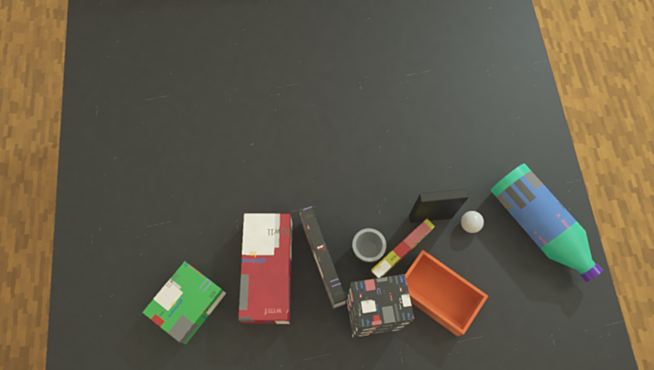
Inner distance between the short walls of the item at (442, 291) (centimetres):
11
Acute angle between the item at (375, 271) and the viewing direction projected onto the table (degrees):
47
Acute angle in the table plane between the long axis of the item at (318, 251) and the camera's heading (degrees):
21
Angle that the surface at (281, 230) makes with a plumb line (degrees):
90
